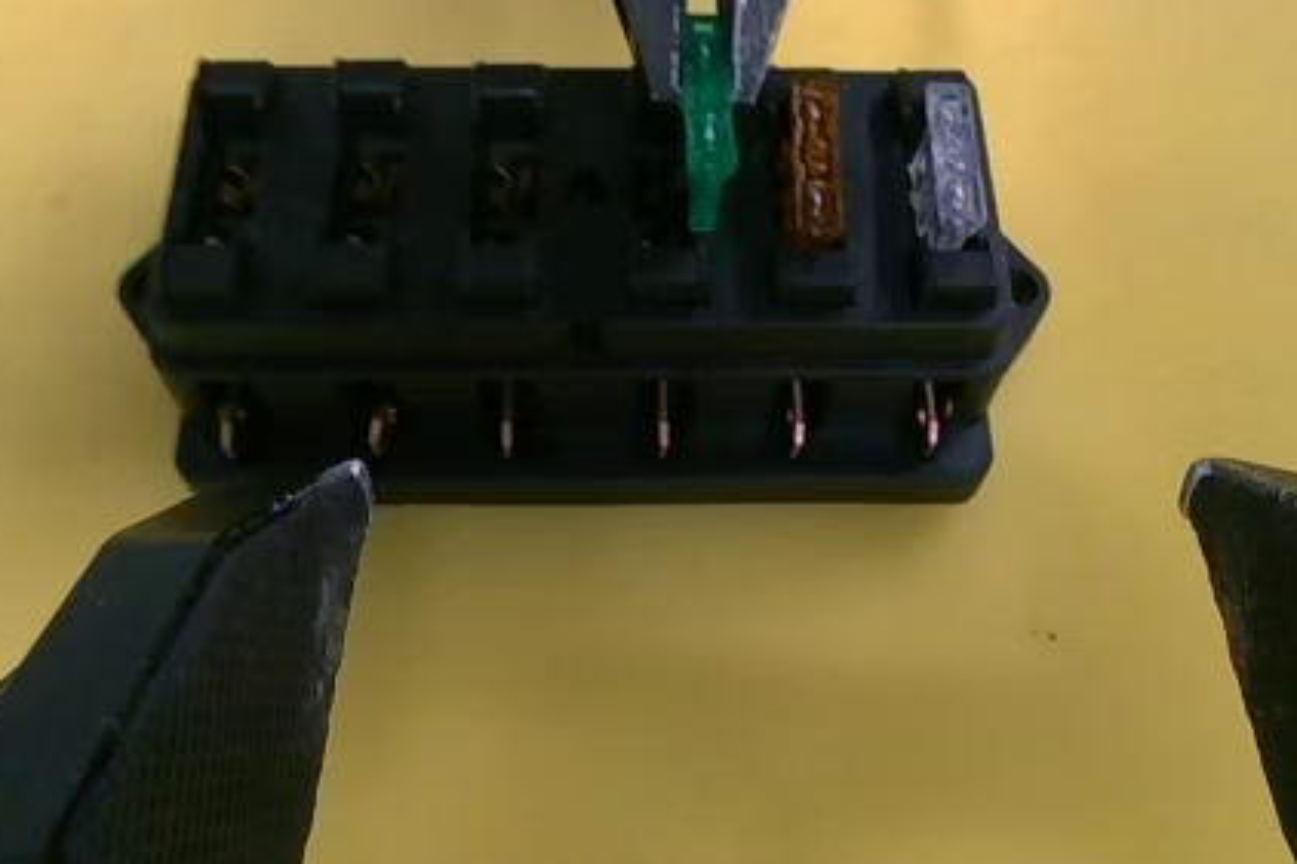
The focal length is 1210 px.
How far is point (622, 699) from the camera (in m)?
0.135
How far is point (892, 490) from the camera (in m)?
0.138
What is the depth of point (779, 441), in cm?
13.4
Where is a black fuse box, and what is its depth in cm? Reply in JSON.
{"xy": [431, 272], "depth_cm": 12.3}
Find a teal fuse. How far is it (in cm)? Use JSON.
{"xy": [705, 41], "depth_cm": 11.7}
